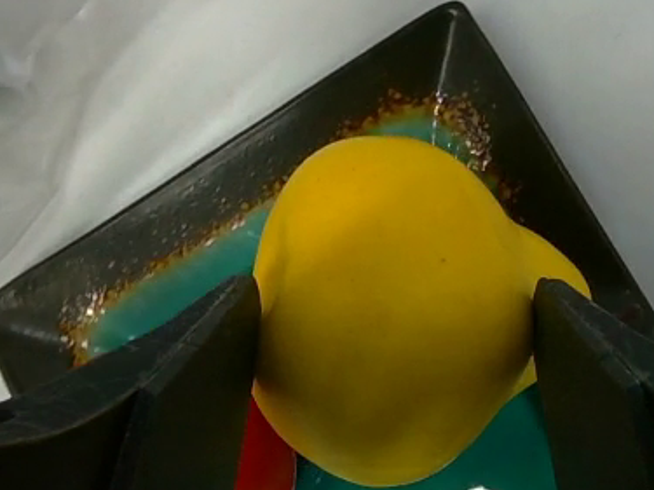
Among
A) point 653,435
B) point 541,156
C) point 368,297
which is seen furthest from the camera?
point 541,156

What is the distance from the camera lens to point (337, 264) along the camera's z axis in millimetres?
129

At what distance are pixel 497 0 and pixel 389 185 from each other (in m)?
0.132

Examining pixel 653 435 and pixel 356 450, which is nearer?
pixel 653 435

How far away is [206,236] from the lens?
0.792 feet

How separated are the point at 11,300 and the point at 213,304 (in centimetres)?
16.4

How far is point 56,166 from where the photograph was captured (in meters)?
0.273

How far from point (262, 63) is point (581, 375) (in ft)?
0.601

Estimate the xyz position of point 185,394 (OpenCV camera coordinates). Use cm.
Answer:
(-1.9, 2.1, 9.9)

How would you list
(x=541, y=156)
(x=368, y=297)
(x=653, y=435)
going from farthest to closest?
(x=541, y=156) > (x=368, y=297) > (x=653, y=435)

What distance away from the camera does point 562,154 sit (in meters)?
0.226

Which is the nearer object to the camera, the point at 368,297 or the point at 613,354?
the point at 613,354

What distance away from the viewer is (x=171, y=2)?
10.28 inches

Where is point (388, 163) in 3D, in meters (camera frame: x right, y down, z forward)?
(0.012, -0.017, 0.137)

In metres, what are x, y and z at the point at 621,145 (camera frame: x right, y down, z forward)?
(0.099, -0.033, 0.221)

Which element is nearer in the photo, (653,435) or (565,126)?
(653,435)

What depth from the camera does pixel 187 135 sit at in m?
0.261

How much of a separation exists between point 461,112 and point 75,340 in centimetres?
15.7

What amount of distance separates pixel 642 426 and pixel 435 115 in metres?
0.154

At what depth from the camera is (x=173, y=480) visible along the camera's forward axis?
0.096m

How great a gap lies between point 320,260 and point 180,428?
0.044 m

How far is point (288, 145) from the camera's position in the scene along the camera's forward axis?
9.12 inches

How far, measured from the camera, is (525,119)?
0.671 feet
